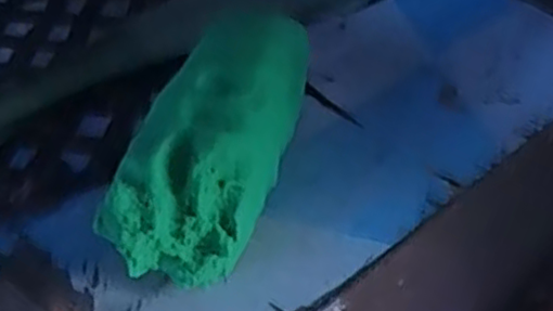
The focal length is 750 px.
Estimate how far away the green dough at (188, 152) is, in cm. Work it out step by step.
Edge pixels: (268, 15), (143, 275)
Real size ≈ 17.4 cm
Size in pixels = √((268 - 143)² + (275 - 15)²) = 288 px
Distance = focal length · real size / size in pixels = 750 · 17.4 / 288 = 45.3 cm
